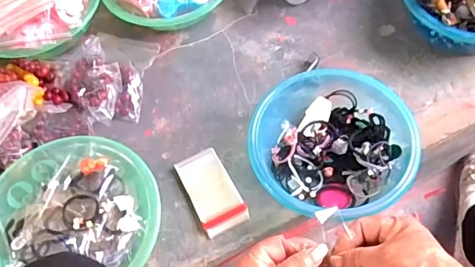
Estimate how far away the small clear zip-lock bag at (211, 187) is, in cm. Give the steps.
Edges: (193, 155), (230, 228)
Real size ~ 12.0 cm
Size in the image = sqrt((230 - 193)**2 + (228 - 155)**2) = 82 px
Focal length ~ 460 px
Distance = focal length * real size / size in the image = 460 * 12.0 / 82 = 67.3 cm
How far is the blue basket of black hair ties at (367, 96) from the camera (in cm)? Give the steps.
Edges: (246, 143), (421, 143)
Real size ~ 25.2 cm
Size in the image = 421 - 246 = 175 px
Distance = focal length * real size / size in the image = 460 * 25.2 / 175 = 66.2 cm
